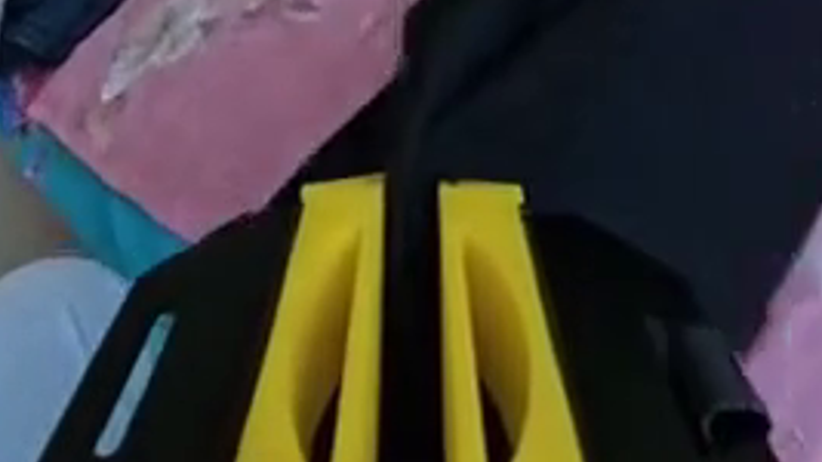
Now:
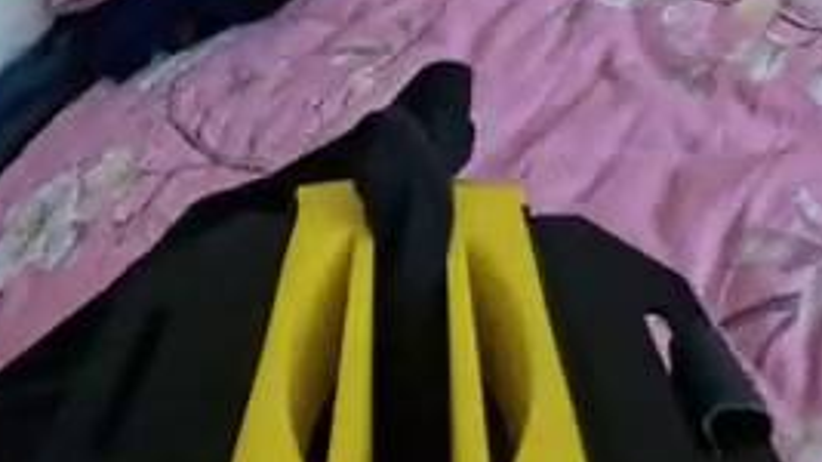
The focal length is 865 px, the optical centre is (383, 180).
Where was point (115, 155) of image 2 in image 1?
out of view
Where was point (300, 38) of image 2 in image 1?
out of view
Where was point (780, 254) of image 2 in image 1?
out of view
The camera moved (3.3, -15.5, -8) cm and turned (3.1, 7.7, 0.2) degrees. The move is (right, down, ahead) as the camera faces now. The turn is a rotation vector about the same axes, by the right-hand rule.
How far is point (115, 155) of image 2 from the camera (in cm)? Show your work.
In image 1: out of view, so can't triangulate
Depth ≈ 100.7 cm
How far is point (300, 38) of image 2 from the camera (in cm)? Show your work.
In image 1: out of view, so can't triangulate
Depth ≈ 103.6 cm
